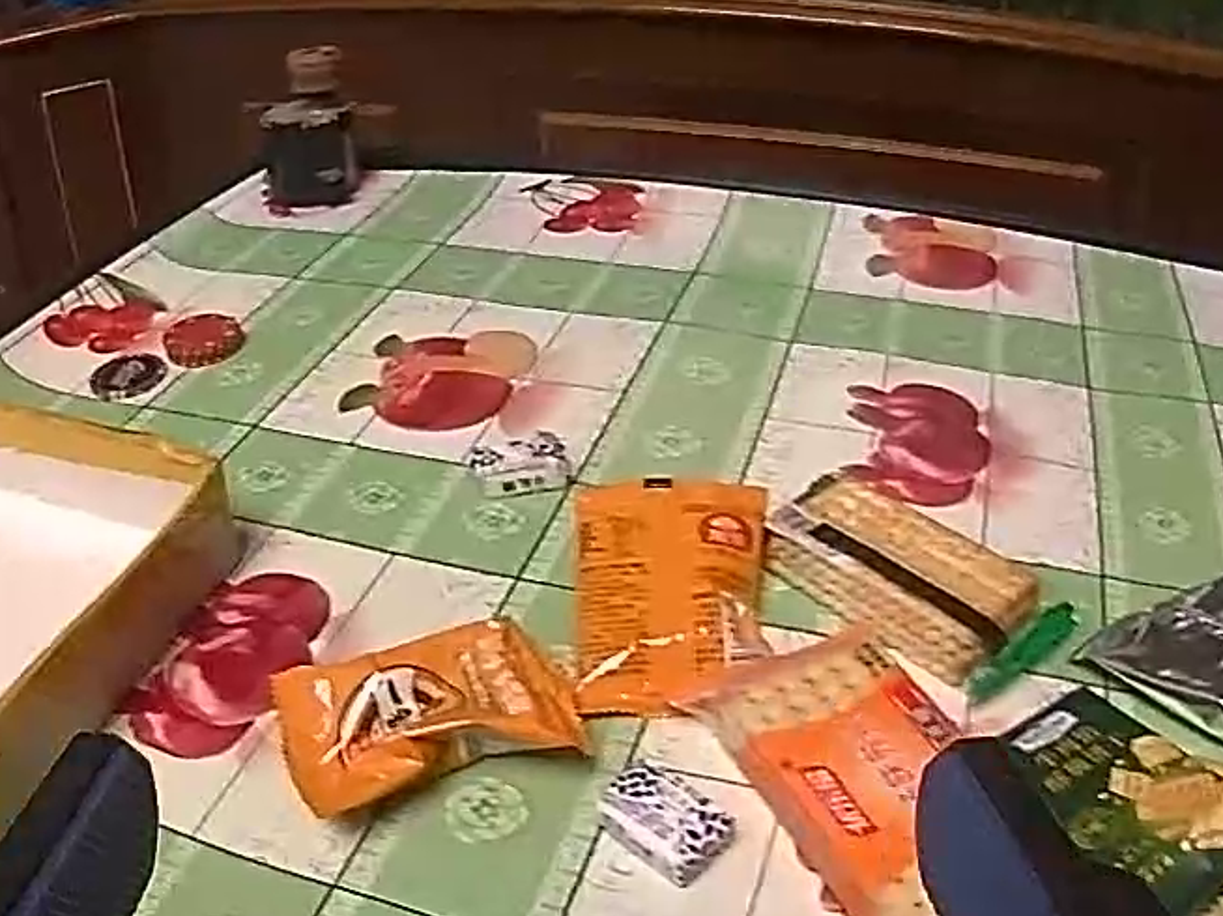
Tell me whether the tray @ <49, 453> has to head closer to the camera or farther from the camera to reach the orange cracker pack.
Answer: Closer.
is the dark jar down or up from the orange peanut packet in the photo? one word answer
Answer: Up.
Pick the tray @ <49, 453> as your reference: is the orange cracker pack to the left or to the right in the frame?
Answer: Right.
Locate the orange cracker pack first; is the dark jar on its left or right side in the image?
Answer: Left.
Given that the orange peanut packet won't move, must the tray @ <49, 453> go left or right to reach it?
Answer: Right.
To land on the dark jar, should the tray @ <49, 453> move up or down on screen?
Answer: Up.
